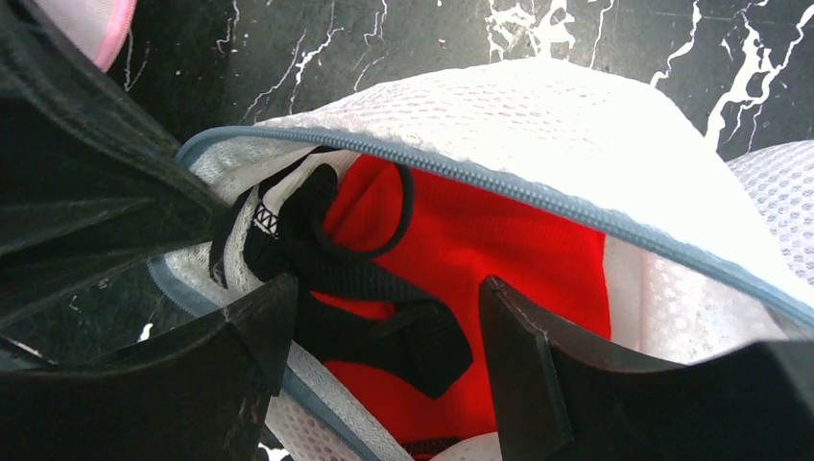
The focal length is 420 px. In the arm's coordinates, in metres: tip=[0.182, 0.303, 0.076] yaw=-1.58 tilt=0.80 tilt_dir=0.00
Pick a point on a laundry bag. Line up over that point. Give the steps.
Laundry bag: pixel (524, 170)
Spot straight below the gripper: (385, 284)
Gap right in the image ≈ 0.033 m
Gap up in the image ≈ 0.035 m
Image right, in the arm's axes = (cos(yaw), sin(yaw)) = (cos(-1.58), sin(-1.58)) = (-0.009, -1.000)
Image up, in the arm's axes = (-sin(yaw), cos(yaw)) = (1.000, -0.009)
Move = gap right × image right + gap up × image up = 0.033 × (-0.009, -1.000) + 0.035 × (1.000, -0.009) = (0.035, -0.033) m
Target = tip + move = (0.182, 0.303) + (0.035, -0.033) = (0.217, 0.270) m
Distance to move = √(0.035² + (-0.033)²) = 0.048 m
Lined up before moving (within 0.02 m)? 0.048 ≥ 0.02, so no
